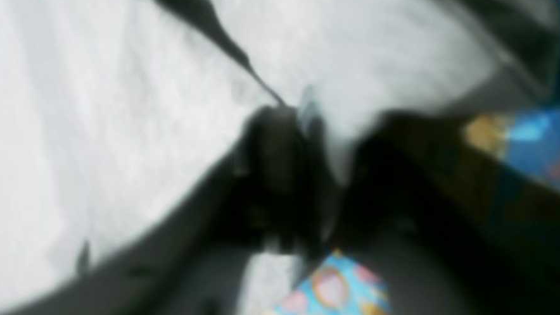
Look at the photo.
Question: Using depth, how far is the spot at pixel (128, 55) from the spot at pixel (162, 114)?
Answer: 42 millimeters

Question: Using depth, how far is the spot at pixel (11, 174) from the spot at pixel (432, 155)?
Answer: 402 millimeters

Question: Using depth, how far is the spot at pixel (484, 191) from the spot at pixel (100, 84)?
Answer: 220 millimeters

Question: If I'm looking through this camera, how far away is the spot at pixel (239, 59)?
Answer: 147 millimeters

